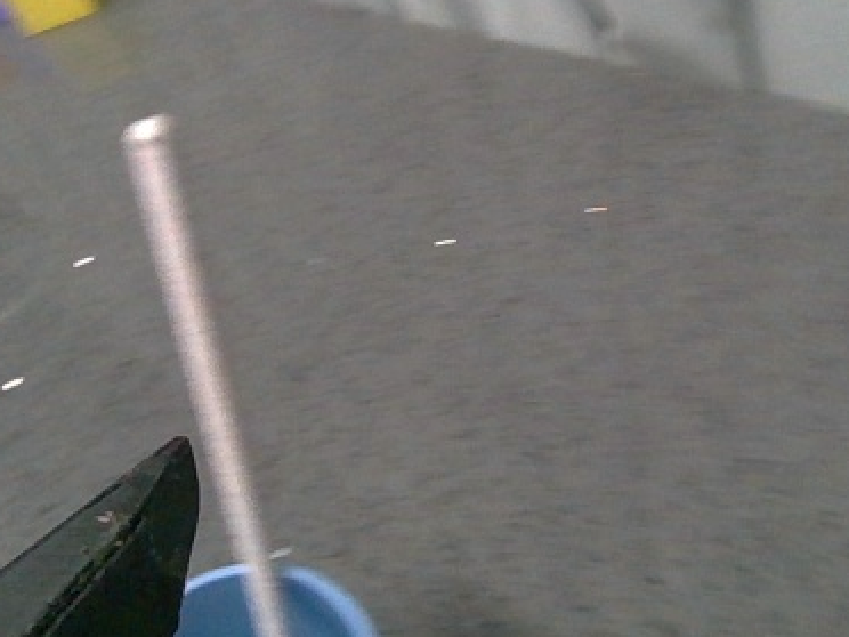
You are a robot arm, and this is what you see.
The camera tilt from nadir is 45°.
